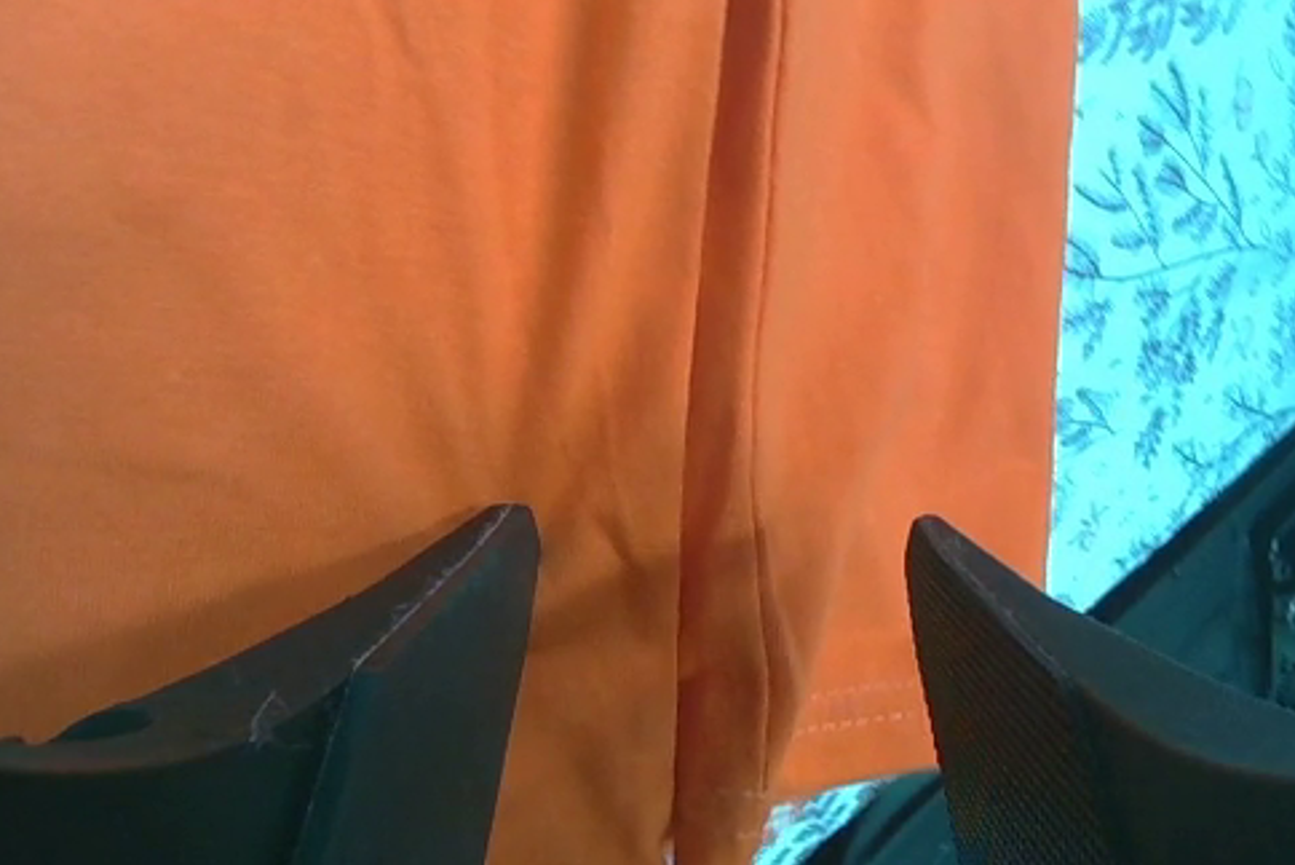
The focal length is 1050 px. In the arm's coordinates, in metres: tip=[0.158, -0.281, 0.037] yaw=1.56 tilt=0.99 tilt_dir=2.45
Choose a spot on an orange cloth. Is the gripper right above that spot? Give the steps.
Orange cloth: at (405, 143)
Where the gripper would land: (628, 509)
Error right in the image ≈ -0.031 m
Error up in the image ≈ 0.055 m
Image right, in the arm's axes = (cos(yaw), sin(yaw)) = (cos(1.56), sin(1.56)) = (0.011, 1.000)
Image up, in the arm's axes = (-sin(yaw), cos(yaw)) = (-1.000, 0.011)
Move = error right × image right + error up × image up = -0.031 × (0.011, 1.000) + 0.055 × (-1.000, 0.011) = (-0.055, -0.030) m
Target = tip + move = (0.158, -0.281) + (-0.055, -0.030) = (0.103, -0.311) m
Length of the move = √((-0.055)² + (-0.030)²) = 0.063 m
Lined up (within 0.02 m)? 0.063 ≥ 0.02, so no
